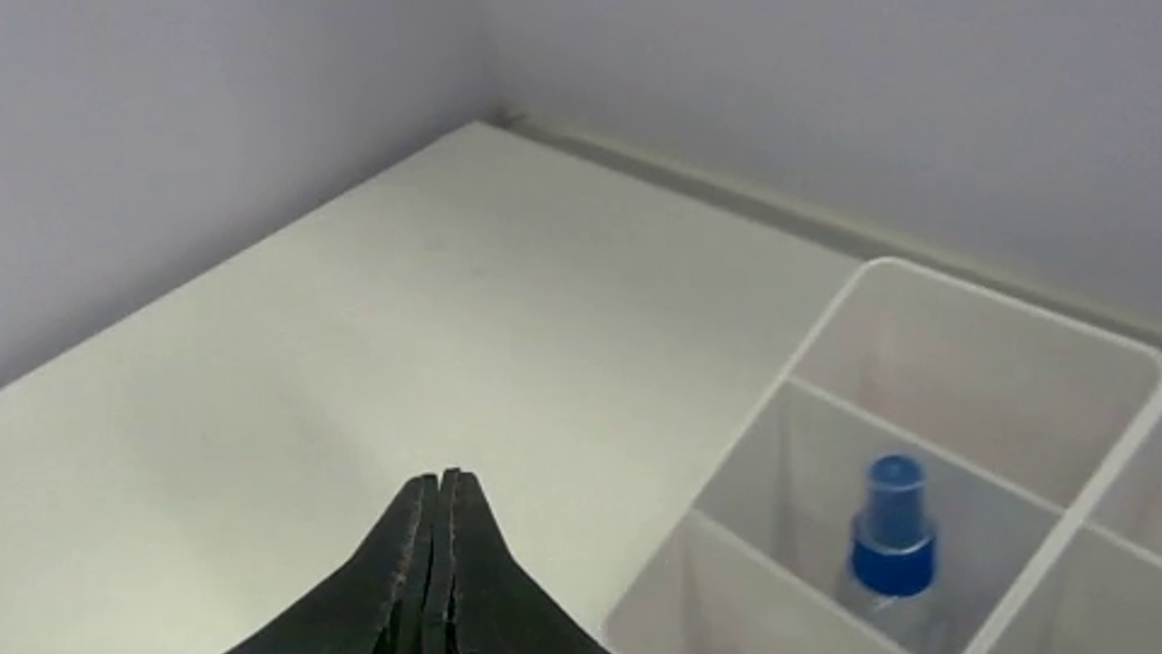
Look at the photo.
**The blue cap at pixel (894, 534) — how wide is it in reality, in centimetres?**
2.0 centimeters

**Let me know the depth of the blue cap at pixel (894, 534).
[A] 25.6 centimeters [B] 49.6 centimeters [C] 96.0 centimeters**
[A] 25.6 centimeters

